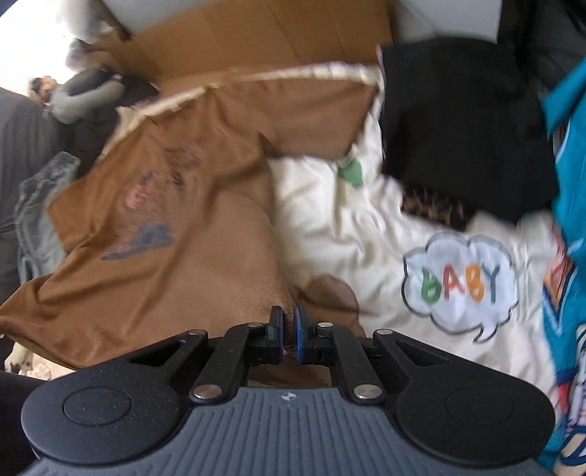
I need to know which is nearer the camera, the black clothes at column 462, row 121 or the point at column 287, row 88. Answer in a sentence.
Of the point at column 287, row 88 and the black clothes at column 462, row 121, the one nearer the lens is the black clothes at column 462, row 121.
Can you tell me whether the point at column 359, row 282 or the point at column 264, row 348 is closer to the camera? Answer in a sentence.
Of the point at column 264, row 348 and the point at column 359, row 282, the one nearer the lens is the point at column 264, row 348.
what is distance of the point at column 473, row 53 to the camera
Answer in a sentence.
From where the picture was taken, the point at column 473, row 53 is about 263 millimeters away.
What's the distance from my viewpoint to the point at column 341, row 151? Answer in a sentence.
The depth at the point at column 341, row 151 is 379 millimeters.
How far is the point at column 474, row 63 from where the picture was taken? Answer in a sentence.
Along the camera's viewing axis, the point at column 474, row 63 is 260 millimeters out.
